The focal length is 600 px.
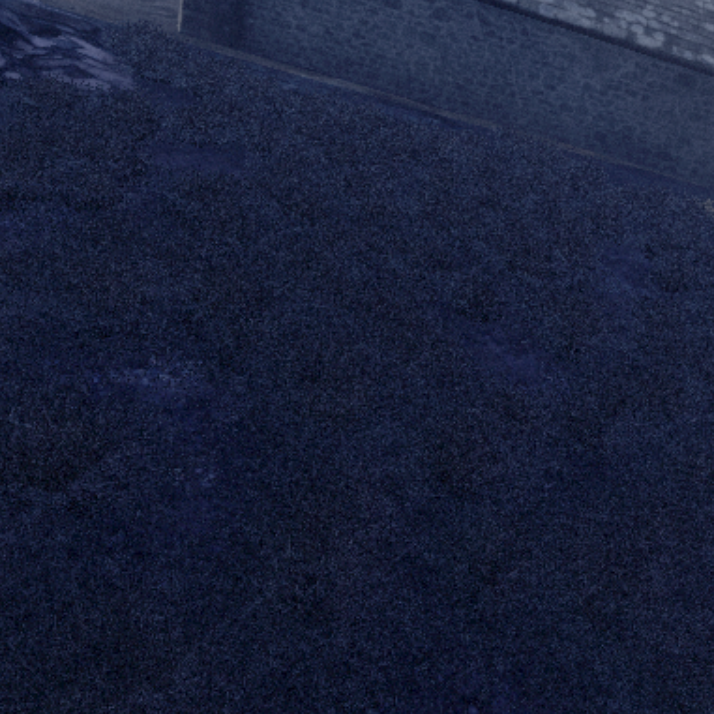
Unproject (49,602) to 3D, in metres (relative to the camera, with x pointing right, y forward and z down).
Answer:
(-1.20, 2.72, 0.96)

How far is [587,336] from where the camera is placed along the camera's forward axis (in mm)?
5575

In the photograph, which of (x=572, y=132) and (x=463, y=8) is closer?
(x=463, y=8)

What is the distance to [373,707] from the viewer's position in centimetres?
273

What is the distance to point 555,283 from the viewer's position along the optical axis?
654cm

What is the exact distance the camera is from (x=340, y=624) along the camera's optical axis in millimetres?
2900

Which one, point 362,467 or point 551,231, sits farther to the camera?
point 551,231

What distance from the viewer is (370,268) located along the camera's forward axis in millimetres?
5897

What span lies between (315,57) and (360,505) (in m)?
14.3

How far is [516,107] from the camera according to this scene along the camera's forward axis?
14953 millimetres

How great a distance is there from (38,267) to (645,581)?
14.8 feet

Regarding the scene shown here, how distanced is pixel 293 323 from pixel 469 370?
54.0 inches

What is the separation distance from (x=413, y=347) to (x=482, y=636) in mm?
2002

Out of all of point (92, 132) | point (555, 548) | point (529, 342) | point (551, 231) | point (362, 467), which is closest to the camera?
point (555, 548)

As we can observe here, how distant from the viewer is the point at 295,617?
2.84m

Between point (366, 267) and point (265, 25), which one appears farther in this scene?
point (265, 25)

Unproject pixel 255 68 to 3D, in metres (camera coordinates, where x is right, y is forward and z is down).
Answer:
(-2.26, 13.52, -6.64)

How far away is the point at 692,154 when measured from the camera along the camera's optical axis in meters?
15.0

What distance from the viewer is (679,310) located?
6.70 metres

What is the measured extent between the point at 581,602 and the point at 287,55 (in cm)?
1517

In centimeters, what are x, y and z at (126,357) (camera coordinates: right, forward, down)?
(-149, 424, -3)

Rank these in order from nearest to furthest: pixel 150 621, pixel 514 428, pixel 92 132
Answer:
pixel 150 621 < pixel 514 428 < pixel 92 132

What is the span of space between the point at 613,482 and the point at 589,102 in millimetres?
13861
